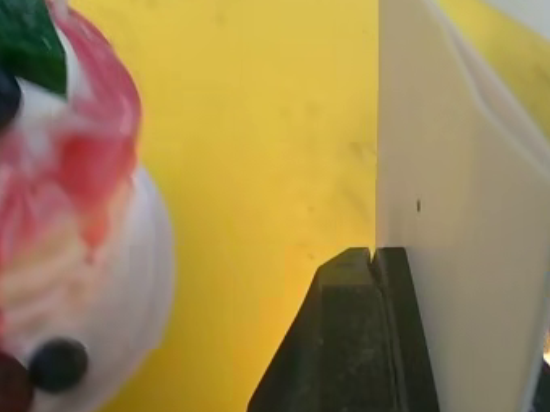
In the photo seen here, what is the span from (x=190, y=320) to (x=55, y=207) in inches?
2.96

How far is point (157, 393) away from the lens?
0.180 meters

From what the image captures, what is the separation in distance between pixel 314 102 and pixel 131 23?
83 mm

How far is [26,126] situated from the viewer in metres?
0.134

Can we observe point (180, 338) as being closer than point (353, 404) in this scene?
No

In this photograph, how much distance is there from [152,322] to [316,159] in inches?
4.27

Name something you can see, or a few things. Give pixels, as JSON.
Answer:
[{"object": "matchbox", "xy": [468, 251]}]

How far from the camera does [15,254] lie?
0.130 meters

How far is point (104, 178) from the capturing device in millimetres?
142

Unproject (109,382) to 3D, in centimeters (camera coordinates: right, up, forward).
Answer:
(-4.1, -4.4, 16.3)

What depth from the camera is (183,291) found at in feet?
0.662

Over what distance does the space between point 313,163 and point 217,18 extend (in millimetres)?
88

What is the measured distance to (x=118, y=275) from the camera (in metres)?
0.180

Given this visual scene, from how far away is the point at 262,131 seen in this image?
258 mm

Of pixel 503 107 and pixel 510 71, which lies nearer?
pixel 503 107

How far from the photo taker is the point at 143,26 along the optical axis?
0.274 m

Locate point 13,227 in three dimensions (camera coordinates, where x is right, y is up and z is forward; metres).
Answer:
(-0.050, -0.004, 0.128)

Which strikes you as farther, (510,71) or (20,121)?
(510,71)
